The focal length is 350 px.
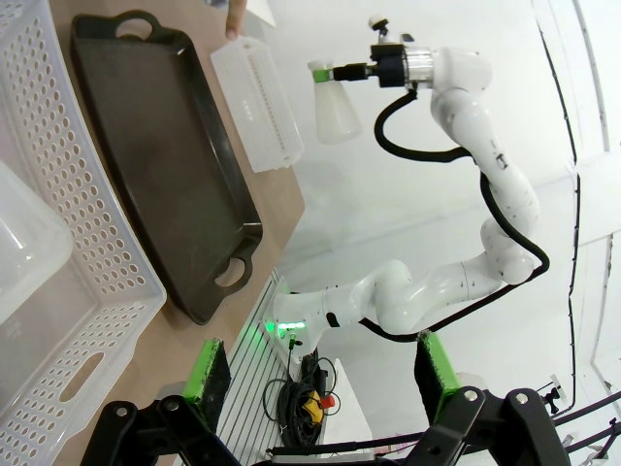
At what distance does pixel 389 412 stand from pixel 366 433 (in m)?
0.893

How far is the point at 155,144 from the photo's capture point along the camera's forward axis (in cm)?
41.8

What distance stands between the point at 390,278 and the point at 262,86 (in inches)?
23.65

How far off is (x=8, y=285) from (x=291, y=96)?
1.633 meters

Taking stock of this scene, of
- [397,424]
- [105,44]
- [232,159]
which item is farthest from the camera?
[397,424]

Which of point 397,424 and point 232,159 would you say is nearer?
point 232,159

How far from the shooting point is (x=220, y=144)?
57.1cm

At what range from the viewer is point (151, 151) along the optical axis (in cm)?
40.7

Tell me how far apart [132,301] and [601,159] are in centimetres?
219.3

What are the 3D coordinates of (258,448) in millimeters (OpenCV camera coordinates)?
(-122, 492, 716)

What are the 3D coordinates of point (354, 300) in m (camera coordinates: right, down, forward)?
(0.121, 0.173, 0.950)

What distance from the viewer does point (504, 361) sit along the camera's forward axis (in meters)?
2.066

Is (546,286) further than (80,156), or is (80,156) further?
(546,286)

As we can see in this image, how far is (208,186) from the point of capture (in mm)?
530

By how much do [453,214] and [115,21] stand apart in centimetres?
173.5

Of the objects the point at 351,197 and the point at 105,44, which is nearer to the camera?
the point at 105,44

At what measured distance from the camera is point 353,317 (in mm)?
957

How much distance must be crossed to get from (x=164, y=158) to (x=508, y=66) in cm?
164.9

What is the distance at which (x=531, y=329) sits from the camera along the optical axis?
195.5 cm

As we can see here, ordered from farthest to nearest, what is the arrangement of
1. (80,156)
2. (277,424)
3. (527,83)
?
(527,83), (277,424), (80,156)

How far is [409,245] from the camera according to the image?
1.840m

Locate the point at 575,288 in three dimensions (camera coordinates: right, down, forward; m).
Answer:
(1.715, 0.332, 1.802)

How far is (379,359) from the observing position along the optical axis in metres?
2.073
